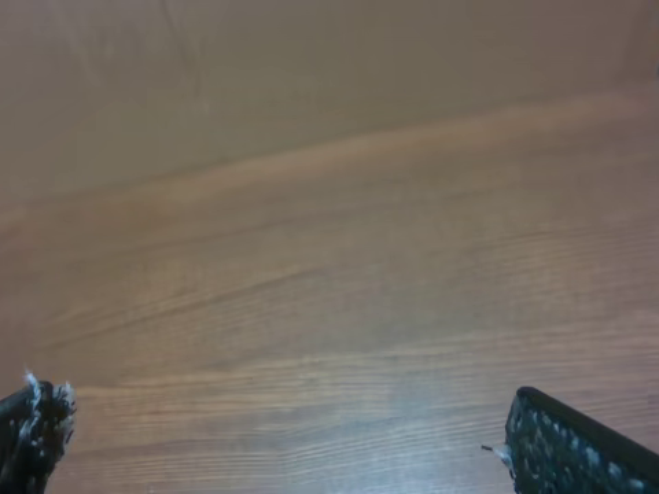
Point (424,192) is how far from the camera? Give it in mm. Roughly 611 mm from the viewpoint.
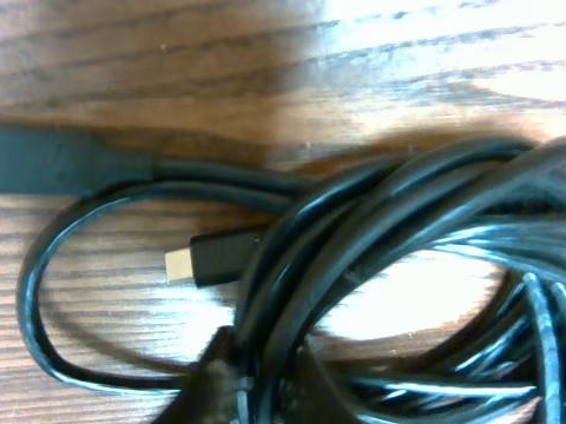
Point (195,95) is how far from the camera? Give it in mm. Roughly 82 mm from the viewpoint.
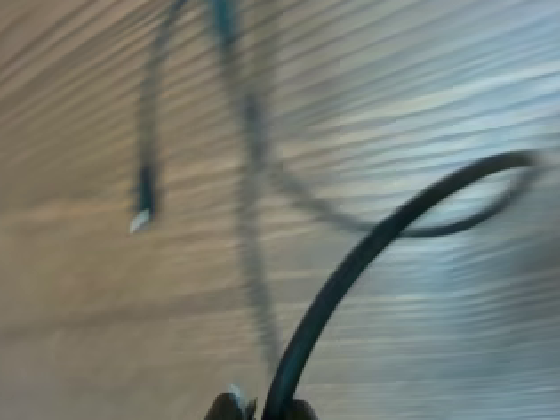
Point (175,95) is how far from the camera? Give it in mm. Roughly 321 mm from the viewpoint.
